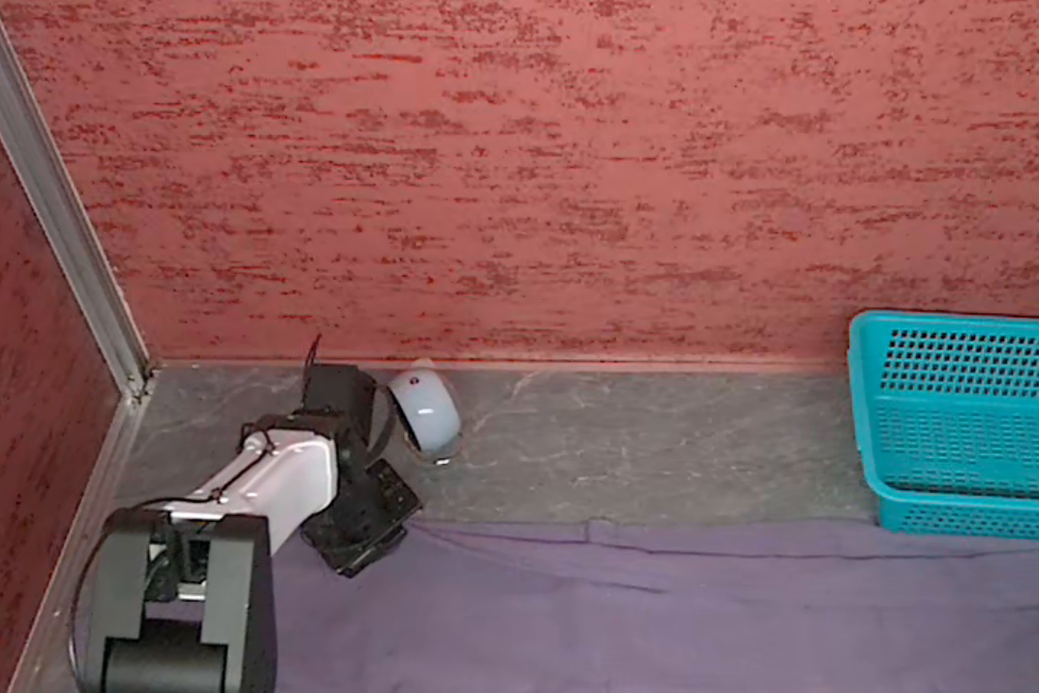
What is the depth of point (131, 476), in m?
1.14
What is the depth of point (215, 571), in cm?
59.9
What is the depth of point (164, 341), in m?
1.25
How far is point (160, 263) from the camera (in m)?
1.17
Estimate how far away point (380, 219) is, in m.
1.11
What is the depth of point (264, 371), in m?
1.23
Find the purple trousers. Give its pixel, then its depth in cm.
(460, 635), 99.5 cm
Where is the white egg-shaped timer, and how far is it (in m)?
(429, 411), 1.098 m
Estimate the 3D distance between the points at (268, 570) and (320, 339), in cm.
66.8
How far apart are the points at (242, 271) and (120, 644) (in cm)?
67.3
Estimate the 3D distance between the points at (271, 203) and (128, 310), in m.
0.25
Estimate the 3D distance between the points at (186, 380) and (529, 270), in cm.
43.0
